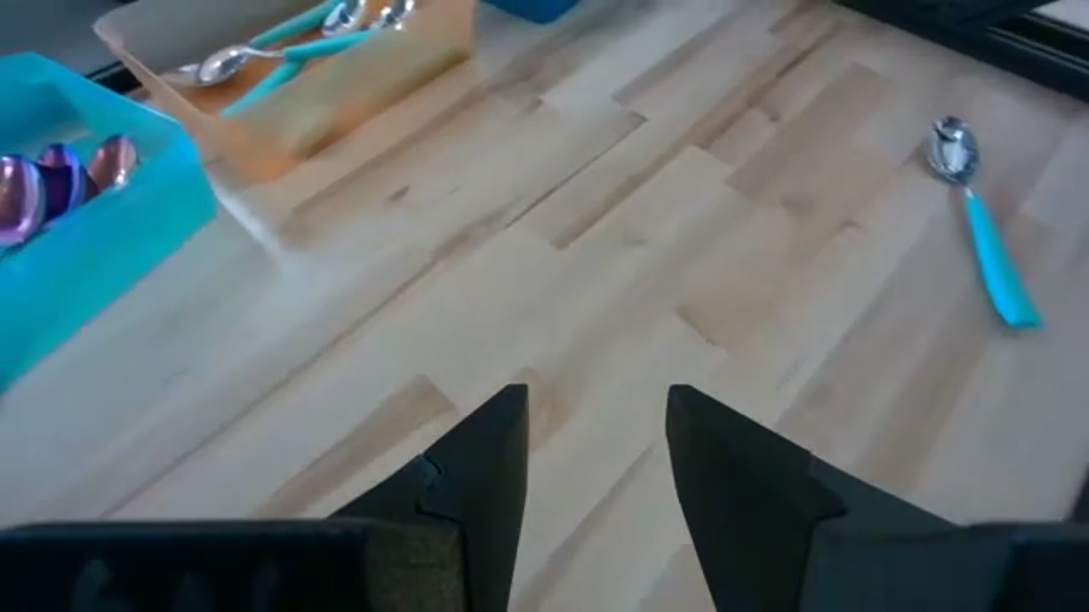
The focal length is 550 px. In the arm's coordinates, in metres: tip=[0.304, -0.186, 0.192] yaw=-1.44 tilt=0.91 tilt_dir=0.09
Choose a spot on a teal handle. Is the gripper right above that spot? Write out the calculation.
Teal handle: pixel (1011, 298)
Spot straight below the gripper: (550, 559)
Gap right in the picture: about 0.299 m
Gap up in the picture: about 0.152 m
Picture right, in the arm's axes = (cos(yaw), sin(yaw)) = (cos(-1.44), sin(-1.44)) = (0.130, -0.991)
Picture up, in the arm's axes = (-sin(yaw), cos(yaw)) = (0.991, 0.130)
Move = gap right * picture right + gap up * picture up = 0.299 * (0.130, -0.991) + 0.152 * (0.991, 0.130) = (0.190, -0.277) m
Goal = tip + move = (0.304, -0.186) + (0.190, -0.277) = (0.494, -0.463) m
Distance to move = sqrt(0.190^2 + (-0.277)^2) = 0.336 m
Lined up (within 0.02 m)? 0.336 >= 0.02, so no
